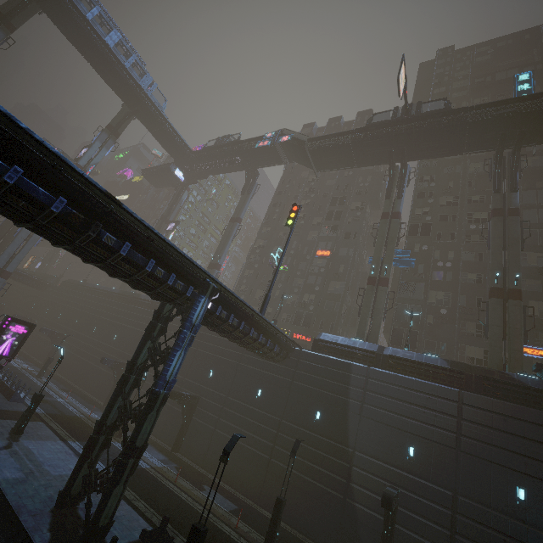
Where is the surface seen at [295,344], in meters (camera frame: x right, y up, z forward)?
(2.17, -6.52, 24.41)

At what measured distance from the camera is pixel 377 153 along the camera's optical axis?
113ft

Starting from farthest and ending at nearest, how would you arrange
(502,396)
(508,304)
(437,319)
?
1. (437,319)
2. (508,304)
3. (502,396)

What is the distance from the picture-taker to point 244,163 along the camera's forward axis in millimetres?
47688

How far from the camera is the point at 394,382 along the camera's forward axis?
20.3 meters

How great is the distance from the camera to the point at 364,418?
20156 millimetres

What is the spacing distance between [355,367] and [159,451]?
18.4 meters

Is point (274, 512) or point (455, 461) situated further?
point (455, 461)

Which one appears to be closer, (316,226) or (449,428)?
(449,428)

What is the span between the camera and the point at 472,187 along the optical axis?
3734 centimetres

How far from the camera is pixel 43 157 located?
9.09 meters

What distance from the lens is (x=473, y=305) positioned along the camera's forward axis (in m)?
30.3

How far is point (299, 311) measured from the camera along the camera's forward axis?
125ft

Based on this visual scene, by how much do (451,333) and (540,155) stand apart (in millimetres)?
27230

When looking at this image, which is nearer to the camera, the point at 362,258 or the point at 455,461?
the point at 455,461

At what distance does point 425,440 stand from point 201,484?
53.6ft

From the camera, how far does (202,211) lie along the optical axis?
7762 cm

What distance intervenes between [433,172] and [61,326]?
2488 inches

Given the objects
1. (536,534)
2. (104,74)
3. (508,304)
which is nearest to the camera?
(536,534)

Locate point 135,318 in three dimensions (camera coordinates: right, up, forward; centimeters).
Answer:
(-1879, -650, 3747)

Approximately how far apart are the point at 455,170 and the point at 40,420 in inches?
2182

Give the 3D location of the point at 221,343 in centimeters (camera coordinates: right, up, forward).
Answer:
(-540, -767, 2903)

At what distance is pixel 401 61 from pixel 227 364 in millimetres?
34042
